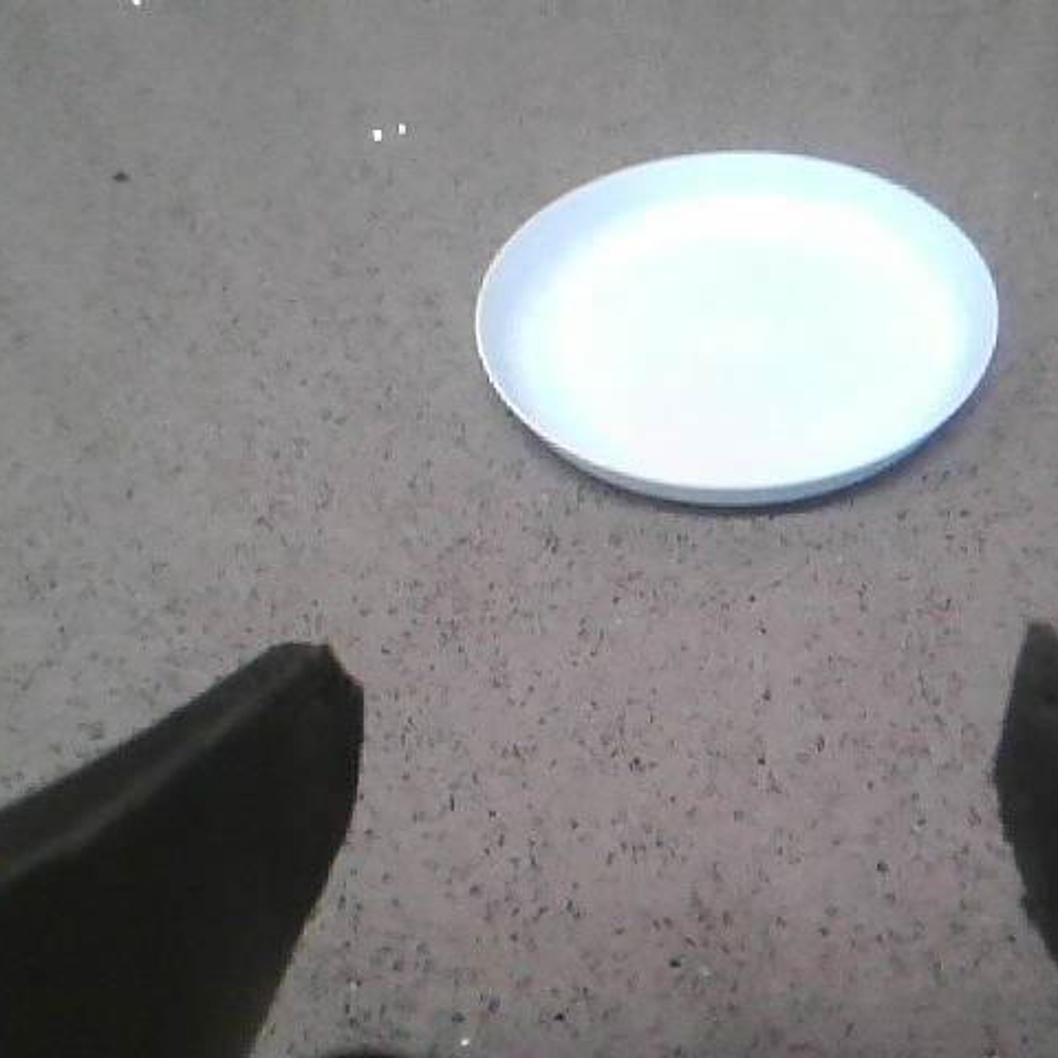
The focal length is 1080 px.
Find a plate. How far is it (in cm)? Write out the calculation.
Pixel: (737, 329)
Edge pixels: (477, 328), (995, 328)
Size in pixels = 995 − 477 = 518 px
True size ≈ 18.0 cm
Depth = focal length × true size / size in pixels = 1080 × 18.0 / 518 = 37.5 cm
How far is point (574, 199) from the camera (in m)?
0.429
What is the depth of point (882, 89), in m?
0.513
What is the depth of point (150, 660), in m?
0.316
